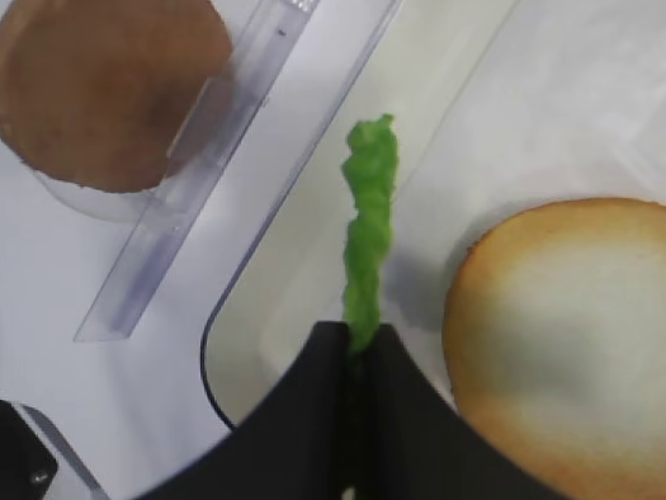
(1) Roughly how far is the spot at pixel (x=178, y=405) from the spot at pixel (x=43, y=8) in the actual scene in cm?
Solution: 17.6 centimeters
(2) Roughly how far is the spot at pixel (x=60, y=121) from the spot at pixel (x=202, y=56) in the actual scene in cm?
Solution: 6.2 centimeters
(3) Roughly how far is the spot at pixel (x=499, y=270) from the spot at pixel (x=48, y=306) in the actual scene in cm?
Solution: 25.3 centimeters
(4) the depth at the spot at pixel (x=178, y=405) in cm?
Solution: 29.5 centimeters
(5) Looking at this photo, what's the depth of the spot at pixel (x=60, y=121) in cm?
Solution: 22.9 centimeters
